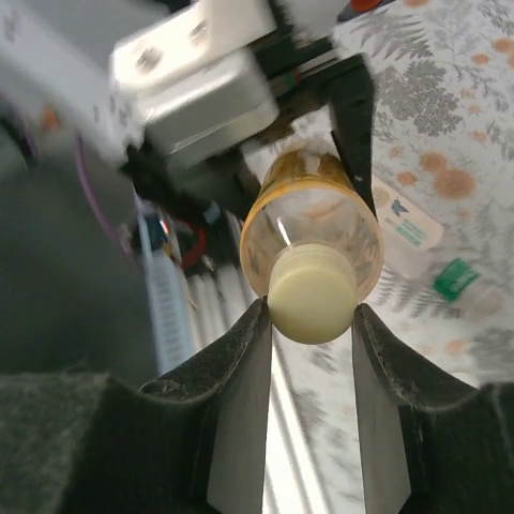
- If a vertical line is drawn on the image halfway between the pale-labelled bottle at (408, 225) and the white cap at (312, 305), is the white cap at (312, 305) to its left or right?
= left
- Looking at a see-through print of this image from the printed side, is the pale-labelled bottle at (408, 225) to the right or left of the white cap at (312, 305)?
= right
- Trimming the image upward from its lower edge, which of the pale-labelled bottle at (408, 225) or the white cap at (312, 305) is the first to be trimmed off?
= the white cap
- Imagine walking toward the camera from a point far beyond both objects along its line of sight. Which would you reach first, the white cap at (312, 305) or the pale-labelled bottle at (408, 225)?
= the pale-labelled bottle
